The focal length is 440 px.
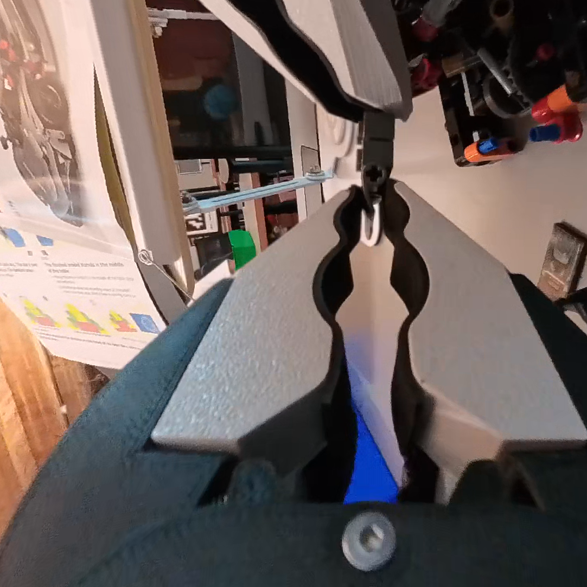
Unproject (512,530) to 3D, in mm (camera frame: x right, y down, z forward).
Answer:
(25, 27, 50)

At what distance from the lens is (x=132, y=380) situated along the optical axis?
0.265ft

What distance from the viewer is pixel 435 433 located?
0.228 feet

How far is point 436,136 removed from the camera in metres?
0.229

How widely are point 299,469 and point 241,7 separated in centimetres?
11.3

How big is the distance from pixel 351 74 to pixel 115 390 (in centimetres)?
9.2

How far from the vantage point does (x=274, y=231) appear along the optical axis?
2.140 metres

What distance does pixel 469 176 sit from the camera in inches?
8.13

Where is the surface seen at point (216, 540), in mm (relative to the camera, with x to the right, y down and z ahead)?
(-8, 27, 56)

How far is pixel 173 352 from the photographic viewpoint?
0.277 feet

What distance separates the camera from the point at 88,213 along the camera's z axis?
0.358 meters

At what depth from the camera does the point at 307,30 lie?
0.104 metres

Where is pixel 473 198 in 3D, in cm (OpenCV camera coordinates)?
(9.3, -5.0, 20.7)

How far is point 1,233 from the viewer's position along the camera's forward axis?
1.636 feet

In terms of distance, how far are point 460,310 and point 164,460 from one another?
0.055 meters
